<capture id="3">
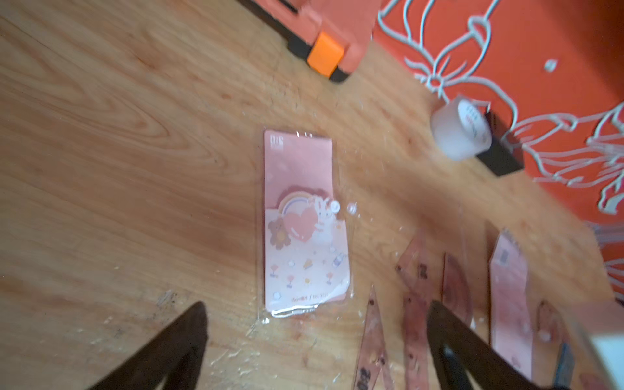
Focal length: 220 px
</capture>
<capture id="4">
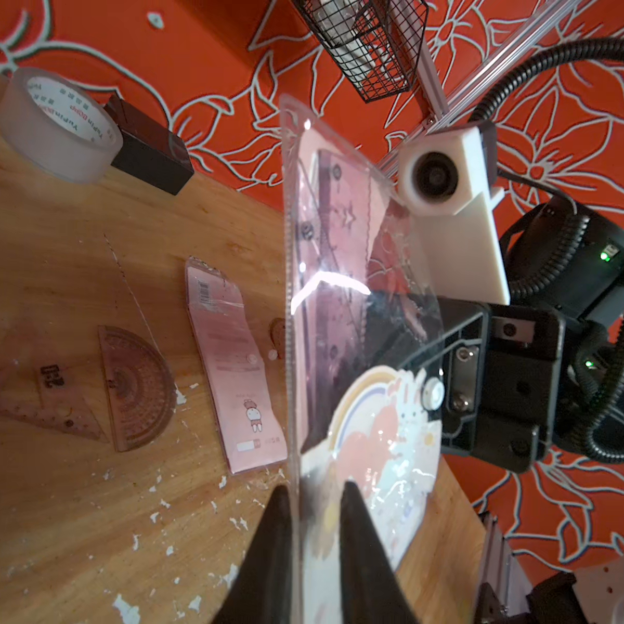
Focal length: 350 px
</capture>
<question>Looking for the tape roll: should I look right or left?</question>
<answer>Left.</answer>
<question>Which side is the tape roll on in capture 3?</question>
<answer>Right.</answer>
